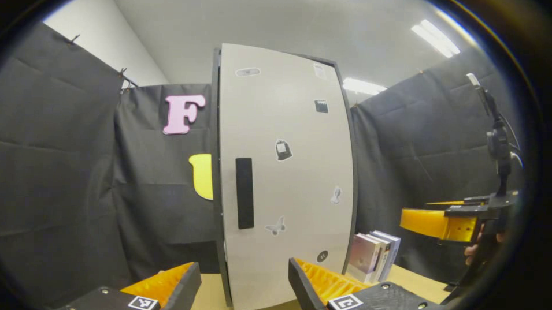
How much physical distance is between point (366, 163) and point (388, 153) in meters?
0.215

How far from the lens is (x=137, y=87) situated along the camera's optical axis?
100.9 centimetres

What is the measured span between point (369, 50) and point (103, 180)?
10.439 feet

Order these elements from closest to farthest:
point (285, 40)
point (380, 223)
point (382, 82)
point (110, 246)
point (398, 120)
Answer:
point (110, 246) < point (380, 223) < point (398, 120) < point (285, 40) < point (382, 82)

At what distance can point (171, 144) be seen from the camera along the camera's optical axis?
992 millimetres

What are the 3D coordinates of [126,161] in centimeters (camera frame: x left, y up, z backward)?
(86.4, -2.9, -81.9)

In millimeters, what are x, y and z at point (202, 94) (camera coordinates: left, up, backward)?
(499, 495, -1171)

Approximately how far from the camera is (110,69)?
2.494 feet

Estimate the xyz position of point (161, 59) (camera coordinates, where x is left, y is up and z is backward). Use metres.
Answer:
(1.680, 1.768, -2.122)

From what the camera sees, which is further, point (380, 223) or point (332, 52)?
point (332, 52)

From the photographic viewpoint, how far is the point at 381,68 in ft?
7.252

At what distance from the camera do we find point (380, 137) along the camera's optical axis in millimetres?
1259

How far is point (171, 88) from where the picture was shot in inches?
43.87

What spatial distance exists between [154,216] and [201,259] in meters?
0.395

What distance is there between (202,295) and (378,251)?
691 mm

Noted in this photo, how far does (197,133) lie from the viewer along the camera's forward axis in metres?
1.073

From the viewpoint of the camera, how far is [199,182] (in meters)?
0.971

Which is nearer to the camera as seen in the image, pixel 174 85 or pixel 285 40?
pixel 174 85

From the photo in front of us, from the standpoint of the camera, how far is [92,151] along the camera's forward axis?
0.617 m

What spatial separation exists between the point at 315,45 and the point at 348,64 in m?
0.617

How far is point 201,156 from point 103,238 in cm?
80.2

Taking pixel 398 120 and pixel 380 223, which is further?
pixel 398 120

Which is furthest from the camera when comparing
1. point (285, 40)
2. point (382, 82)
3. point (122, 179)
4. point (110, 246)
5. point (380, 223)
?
point (382, 82)
